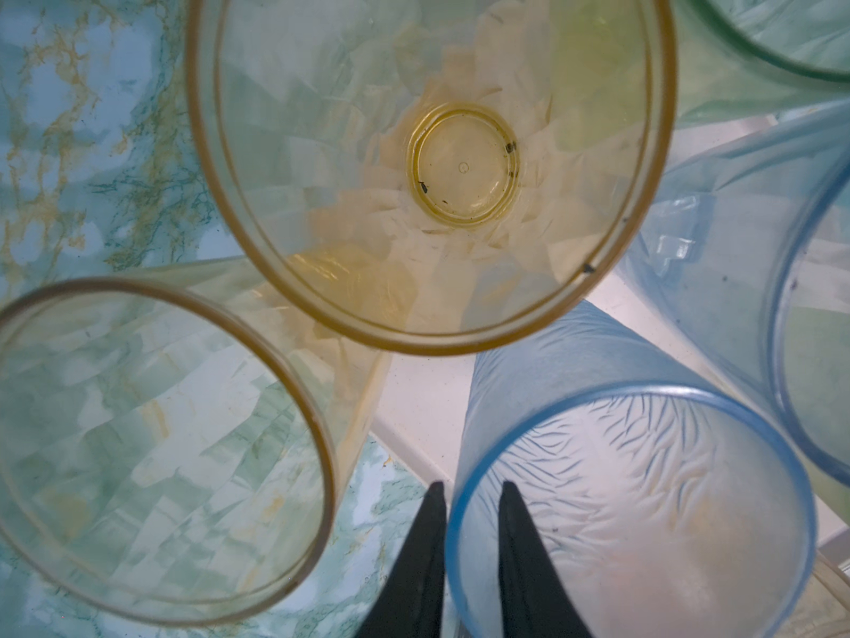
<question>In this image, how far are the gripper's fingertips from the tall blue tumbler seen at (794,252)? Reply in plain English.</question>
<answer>8.9 cm, roughly.</answer>
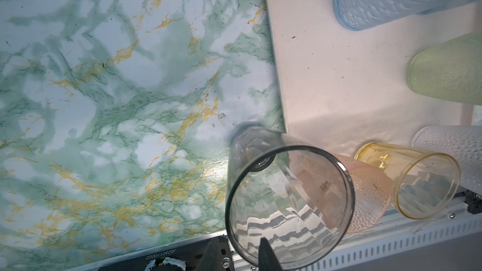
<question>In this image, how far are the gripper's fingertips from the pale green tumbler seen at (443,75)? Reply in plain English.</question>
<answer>27.7 cm, roughly.</answer>
